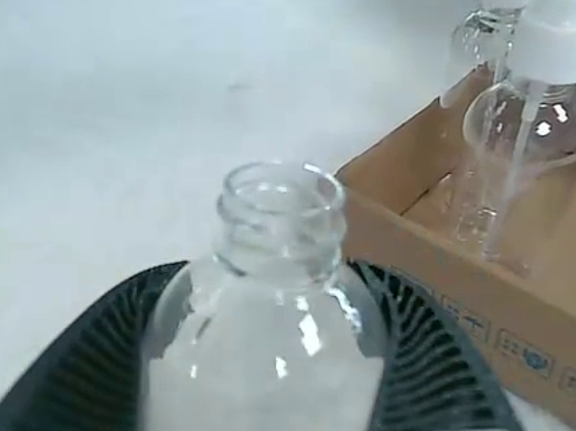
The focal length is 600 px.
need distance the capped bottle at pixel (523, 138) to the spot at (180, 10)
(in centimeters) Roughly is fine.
around 39 centimeters
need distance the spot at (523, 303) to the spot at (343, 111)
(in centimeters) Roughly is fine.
around 21 centimeters
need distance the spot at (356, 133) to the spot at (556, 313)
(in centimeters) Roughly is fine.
around 19 centimeters
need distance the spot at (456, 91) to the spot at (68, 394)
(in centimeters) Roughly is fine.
around 21 centimeters
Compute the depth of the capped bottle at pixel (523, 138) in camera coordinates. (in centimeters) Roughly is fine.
around 18 centimeters
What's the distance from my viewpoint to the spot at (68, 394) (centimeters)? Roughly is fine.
around 9 centimeters
